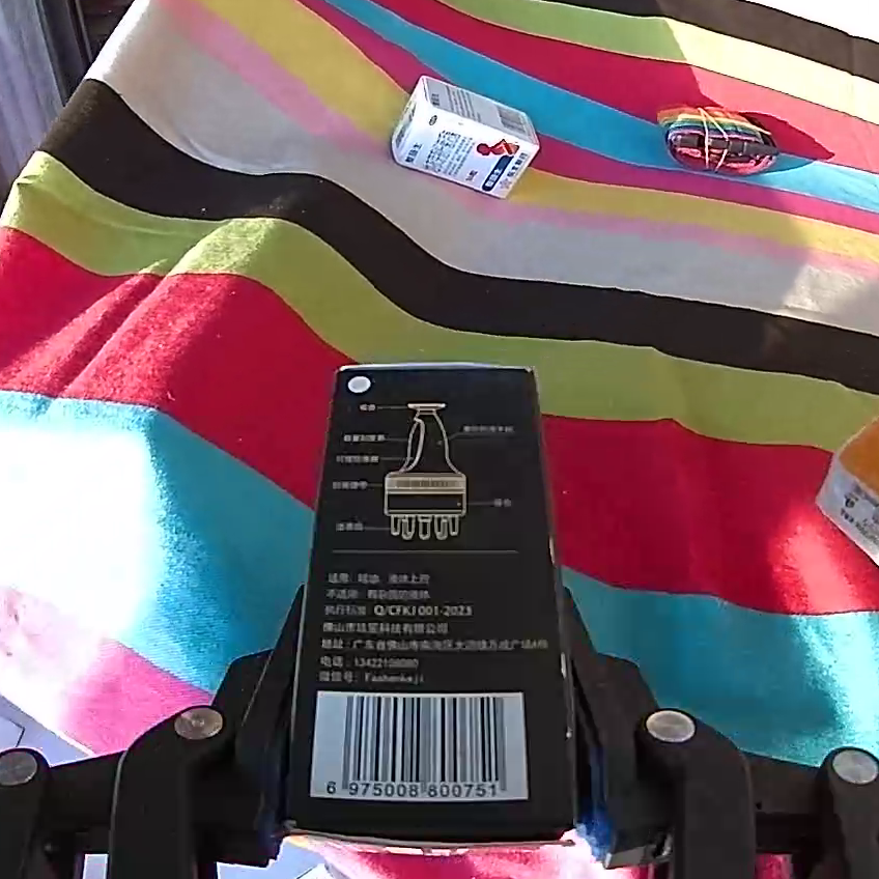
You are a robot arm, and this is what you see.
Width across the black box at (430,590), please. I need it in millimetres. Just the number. 38
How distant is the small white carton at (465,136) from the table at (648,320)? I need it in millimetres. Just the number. 140
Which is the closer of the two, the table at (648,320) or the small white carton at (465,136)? table
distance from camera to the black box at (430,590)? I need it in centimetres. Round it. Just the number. 9
